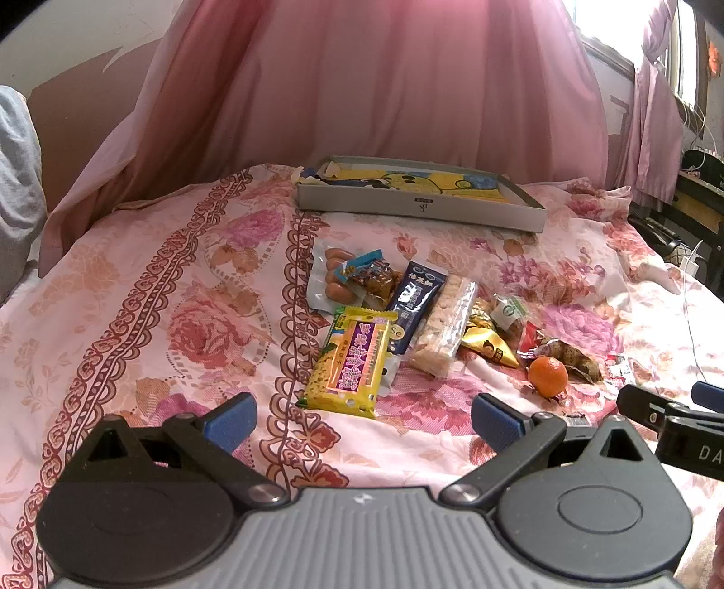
- how far away is the dark blue packet seen at 416,304 from the camera in this shot
- About 32.7 centimetres.
- Between the point at 613,320 and the yellow packet seen at 351,363, what's the distance?
- 39.0 centimetres or so.
- Which is nearest the camera out of the yellow packet seen at 351,363 and the shallow grey box seen at 421,206?
- The yellow packet.
- Checking: how far is the sausage pack seen at 333,277 from my camera right now?
- Somewhere near 33.8 centimetres.
- Would you say the mandarin seen at 548,376 sits under 60 centimetres away from the camera? (yes/no)
- Yes
- Using depth, how far is the point at 227,279 from the shallow grey box seen at 421,206?
- approx 25.6 centimetres
- What's nearer the camera in this picture, the point at 589,487 or the point at 282,286?
- The point at 589,487 is closer to the camera.
